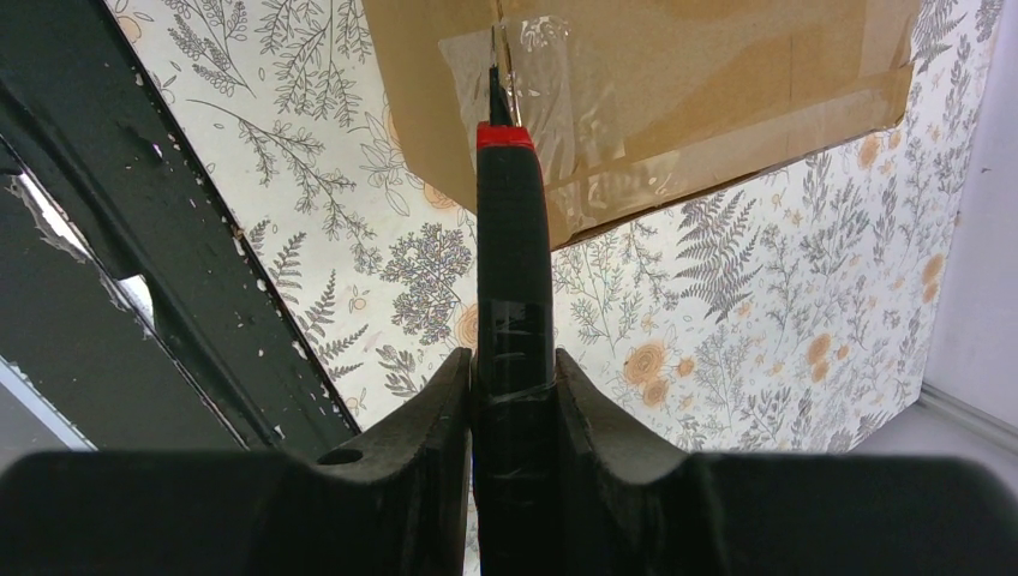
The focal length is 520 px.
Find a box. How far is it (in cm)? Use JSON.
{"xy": [683, 93], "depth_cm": 17.9}
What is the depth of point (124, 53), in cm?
23.0
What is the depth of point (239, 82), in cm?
25.4
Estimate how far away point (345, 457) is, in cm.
7.4
